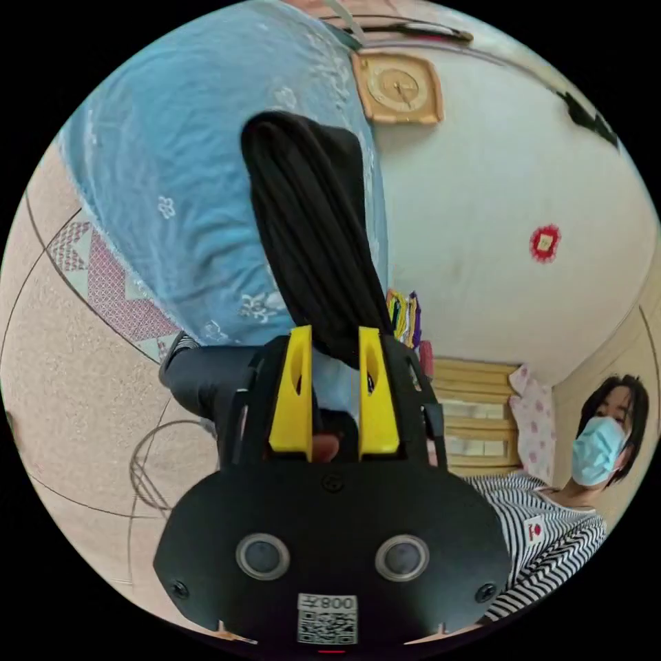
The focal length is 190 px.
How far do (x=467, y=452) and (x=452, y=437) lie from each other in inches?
15.59

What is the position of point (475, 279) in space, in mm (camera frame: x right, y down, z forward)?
(1480, -586, 1634)

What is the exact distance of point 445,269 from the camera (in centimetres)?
169.6

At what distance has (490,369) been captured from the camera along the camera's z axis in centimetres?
263.7

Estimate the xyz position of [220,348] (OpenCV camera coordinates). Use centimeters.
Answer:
(-32.3, 3.5, 50.4)

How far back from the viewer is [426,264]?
5.672 ft

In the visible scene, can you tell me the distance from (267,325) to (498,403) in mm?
3659

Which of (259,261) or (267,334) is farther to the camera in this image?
(267,334)

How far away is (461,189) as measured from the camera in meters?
1.027

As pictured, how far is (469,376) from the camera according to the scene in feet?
8.801

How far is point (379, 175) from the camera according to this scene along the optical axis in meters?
1.030

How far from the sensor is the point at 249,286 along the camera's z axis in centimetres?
31.7

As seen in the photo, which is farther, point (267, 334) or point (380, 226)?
point (380, 226)

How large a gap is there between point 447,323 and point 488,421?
183.6 centimetres

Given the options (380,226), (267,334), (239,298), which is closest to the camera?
(239,298)

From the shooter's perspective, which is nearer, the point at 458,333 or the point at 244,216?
the point at 244,216

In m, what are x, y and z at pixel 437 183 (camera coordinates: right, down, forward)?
(0.804, -1.165, 1.074)

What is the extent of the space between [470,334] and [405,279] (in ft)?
4.443

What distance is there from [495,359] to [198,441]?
392.0 cm

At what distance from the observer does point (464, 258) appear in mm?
1513

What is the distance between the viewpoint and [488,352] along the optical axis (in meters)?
2.495

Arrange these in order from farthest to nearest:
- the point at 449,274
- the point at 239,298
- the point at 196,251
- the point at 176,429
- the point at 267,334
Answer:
the point at 449,274 → the point at 176,429 → the point at 267,334 → the point at 239,298 → the point at 196,251

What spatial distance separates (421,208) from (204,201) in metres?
1.684
